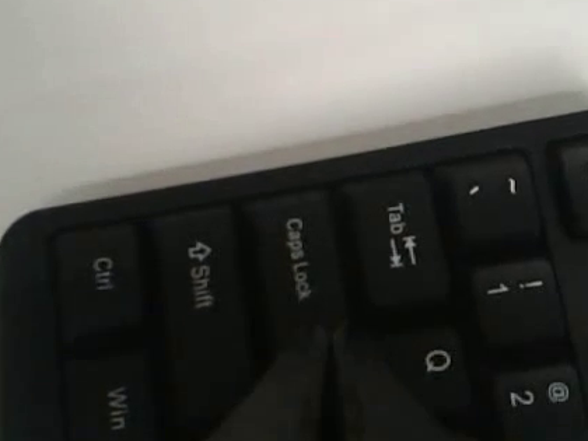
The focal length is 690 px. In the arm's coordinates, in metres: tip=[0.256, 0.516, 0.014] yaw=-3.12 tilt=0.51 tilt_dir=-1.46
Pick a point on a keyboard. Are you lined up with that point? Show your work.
Keyboard: pixel (532, 268)
Where the gripper would land: (331, 401)
Offset right in the picture ≈ 0.037 m
Offset up in the picture ≈ 0.026 m
Picture right, in the arm's axes = (cos(yaw), sin(yaw)) = (cos(-3.12), sin(-3.12)) = (-1.000, -0.022)
Picture up, in the arm's axes = (-sin(yaw), cos(yaw)) = (0.022, -1.000)
Move = offset right × picture right + offset up × picture up = 0.037 × (-1.000, -0.022) + 0.026 × (0.022, -1.000) = (-0.036, -0.027) m
Target = tip + move = (0.256, 0.516) + (-0.036, -0.027) = (0.220, 0.489) m
Distance to move = √((-0.036)² + (-0.027)²) = 0.045 m
Lined up (within 0.02 m)? 0.045 ≥ 0.02, so no
